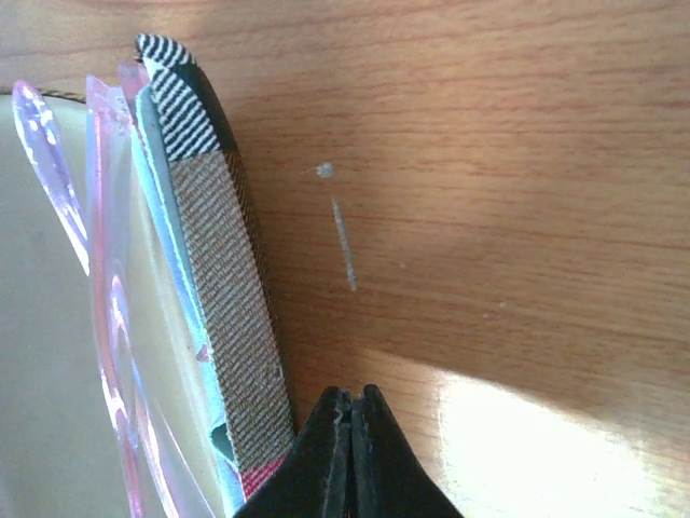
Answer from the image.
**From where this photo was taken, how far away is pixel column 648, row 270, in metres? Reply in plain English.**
Roughly 0.074 m.

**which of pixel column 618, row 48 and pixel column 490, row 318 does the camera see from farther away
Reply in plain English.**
Pixel column 490, row 318 is farther.

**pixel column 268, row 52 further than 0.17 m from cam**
No

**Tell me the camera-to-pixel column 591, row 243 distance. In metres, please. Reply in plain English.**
Looks like 0.078 m.

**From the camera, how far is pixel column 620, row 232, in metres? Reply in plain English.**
0.075 m.

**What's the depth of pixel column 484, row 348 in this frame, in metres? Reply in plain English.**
It's about 0.094 m away.

